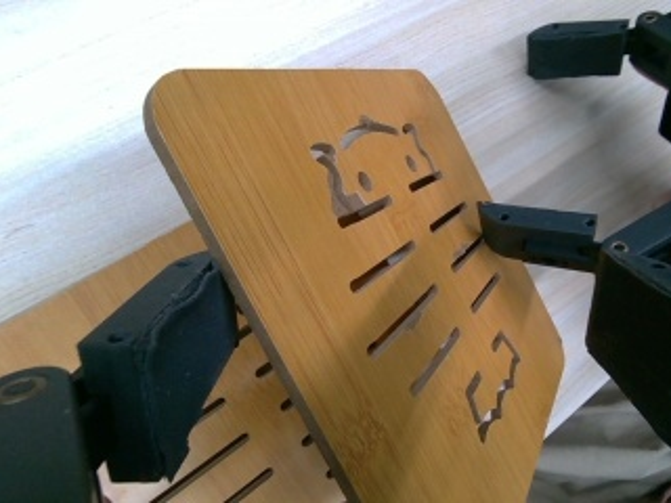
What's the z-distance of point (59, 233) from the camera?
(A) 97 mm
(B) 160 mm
(B) 160 mm
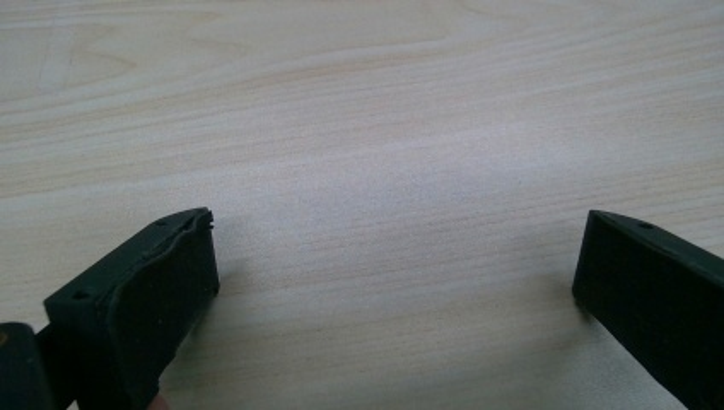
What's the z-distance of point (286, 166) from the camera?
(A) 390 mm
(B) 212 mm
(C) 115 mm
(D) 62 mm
(C) 115 mm
